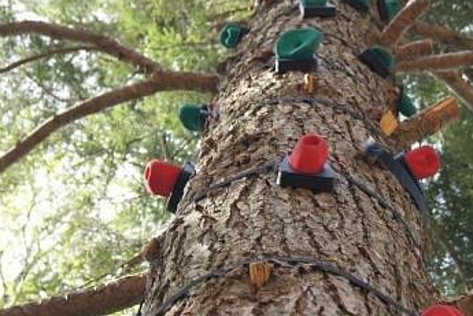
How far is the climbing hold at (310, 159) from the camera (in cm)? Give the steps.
Edge pixels: (277, 175), (336, 175)
Physical span ~ 13.0 cm
Apparent span = 336 - 277 = 59 px
Focal length ~ 880 px
Depth = focal length * physical span / apparent span = 880 * 13.0 / 59 = 193.9 cm
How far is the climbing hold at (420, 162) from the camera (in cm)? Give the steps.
Edge pixels: (402, 159), (441, 159)
Physical span ~ 10.2 cm
Apparent span = 441 - 402 = 39 px
Depth = focal length * physical span / apparent span = 880 * 10.2 / 39 = 230.2 cm
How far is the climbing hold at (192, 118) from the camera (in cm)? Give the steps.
Edge pixels: (178, 116), (210, 116)
Physical span ~ 10.9 cm
Apparent span = 210 - 178 = 32 px
Depth = focal length * physical span / apparent span = 880 * 10.9 / 32 = 299.8 cm
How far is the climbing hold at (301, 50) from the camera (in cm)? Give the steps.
Edge pixels: (274, 45), (320, 45)
Physical span ~ 13.5 cm
Apparent span = 320 - 274 = 46 px
Depth = focal length * physical span / apparent span = 880 * 13.5 / 46 = 258.3 cm
